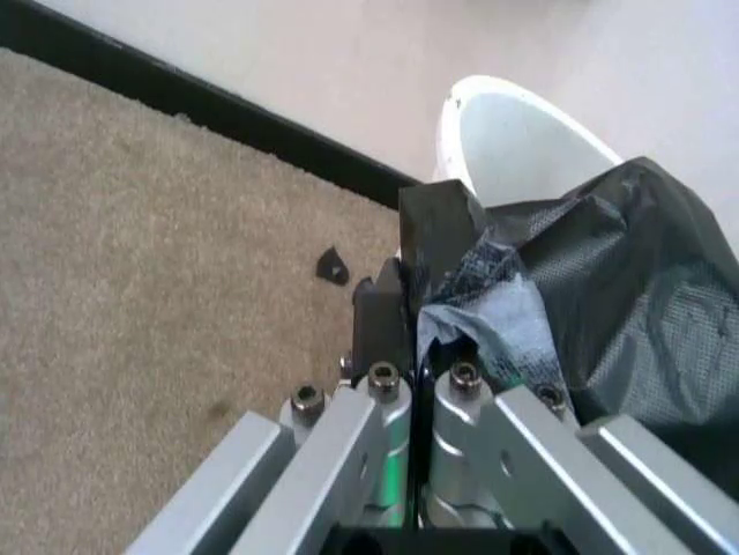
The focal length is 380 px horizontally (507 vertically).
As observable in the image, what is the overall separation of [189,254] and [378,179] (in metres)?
0.297

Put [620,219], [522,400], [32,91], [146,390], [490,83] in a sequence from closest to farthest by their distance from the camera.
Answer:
1. [522,400]
2. [620,219]
3. [490,83]
4. [146,390]
5. [32,91]

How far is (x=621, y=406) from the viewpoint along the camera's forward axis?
0.092m

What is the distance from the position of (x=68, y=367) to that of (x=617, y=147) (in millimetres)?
735

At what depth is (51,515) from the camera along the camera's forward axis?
0.248 metres

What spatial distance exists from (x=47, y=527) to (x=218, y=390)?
0.137 m

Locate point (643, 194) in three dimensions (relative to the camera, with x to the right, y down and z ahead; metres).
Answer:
(0.079, -0.018, 0.106)

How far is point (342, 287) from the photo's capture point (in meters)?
0.488

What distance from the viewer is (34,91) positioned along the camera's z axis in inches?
16.29

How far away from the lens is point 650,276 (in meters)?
0.098

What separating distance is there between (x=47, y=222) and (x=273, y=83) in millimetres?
276

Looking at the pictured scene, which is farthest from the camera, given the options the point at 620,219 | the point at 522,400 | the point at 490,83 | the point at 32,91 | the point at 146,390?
the point at 32,91

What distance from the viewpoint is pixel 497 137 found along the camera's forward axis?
11.20 inches

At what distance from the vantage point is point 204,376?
353 millimetres

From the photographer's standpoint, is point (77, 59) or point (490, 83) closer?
point (490, 83)

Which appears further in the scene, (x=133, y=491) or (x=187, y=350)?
(x=187, y=350)

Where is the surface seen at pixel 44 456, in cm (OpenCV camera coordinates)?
(-23.4, 9.5, 26.2)

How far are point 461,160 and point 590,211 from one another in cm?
8.0

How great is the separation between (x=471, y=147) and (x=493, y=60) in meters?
0.287

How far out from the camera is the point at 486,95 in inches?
9.97

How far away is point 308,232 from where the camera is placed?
50.8 centimetres

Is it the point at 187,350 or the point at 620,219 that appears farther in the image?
the point at 187,350

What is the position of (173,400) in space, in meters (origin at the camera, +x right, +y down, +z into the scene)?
(-0.175, 0.081, 0.329)
